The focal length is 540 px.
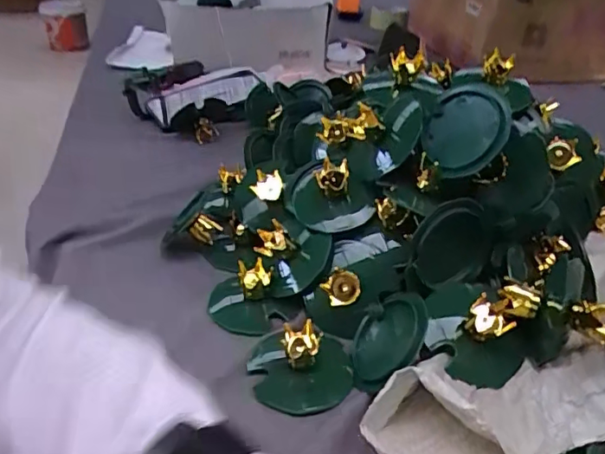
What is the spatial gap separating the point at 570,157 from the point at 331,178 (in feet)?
0.686

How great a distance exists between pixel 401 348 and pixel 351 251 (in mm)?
125

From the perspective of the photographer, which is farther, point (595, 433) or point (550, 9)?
point (550, 9)

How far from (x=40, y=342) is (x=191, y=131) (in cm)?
56.8

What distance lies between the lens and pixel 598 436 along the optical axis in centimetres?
30.2

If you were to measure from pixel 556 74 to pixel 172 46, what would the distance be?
2.451ft

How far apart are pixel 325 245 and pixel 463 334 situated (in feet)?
0.435

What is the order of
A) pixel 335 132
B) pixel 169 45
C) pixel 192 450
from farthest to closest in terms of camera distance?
pixel 169 45 → pixel 335 132 → pixel 192 450

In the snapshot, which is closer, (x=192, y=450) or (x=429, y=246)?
(x=192, y=450)

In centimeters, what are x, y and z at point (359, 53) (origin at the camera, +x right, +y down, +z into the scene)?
(12.4, -37.7, 117.9)

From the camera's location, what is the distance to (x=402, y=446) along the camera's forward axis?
0.338 meters

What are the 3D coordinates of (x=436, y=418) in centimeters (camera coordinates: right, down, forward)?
(9.0, 12.8, 36.3)

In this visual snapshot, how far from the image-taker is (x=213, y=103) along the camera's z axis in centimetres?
75.6

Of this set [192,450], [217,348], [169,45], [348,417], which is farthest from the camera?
[169,45]

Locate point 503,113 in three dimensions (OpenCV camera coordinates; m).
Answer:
(0.143, -0.081, 0.388)

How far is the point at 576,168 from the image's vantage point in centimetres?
47.7

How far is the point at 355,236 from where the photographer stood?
453 millimetres

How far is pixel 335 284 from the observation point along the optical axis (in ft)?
1.364

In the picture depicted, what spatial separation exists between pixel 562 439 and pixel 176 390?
22.4 cm

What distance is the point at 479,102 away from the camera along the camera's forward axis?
0.411m

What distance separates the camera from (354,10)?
1.206m

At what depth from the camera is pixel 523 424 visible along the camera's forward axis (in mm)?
338
